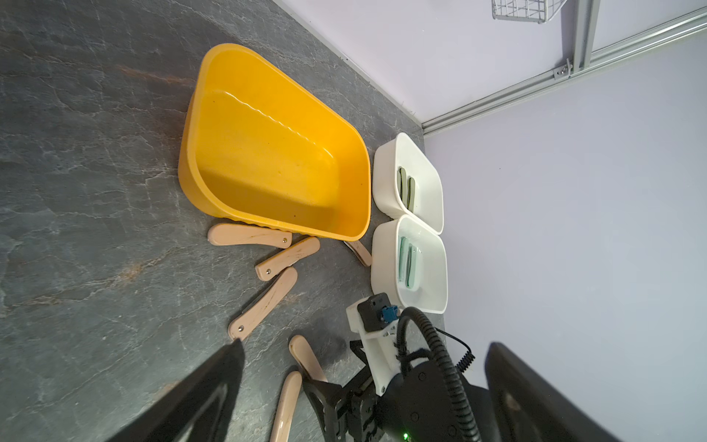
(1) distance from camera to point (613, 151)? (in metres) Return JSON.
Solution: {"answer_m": 0.578}
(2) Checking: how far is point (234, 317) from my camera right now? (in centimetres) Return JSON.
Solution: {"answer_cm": 26.8}
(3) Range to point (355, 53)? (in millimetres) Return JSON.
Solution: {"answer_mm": 526}
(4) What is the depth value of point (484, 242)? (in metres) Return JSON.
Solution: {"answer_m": 0.728}
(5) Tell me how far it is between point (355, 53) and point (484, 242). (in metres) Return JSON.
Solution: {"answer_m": 0.580}
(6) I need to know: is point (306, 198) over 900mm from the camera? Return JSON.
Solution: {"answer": false}
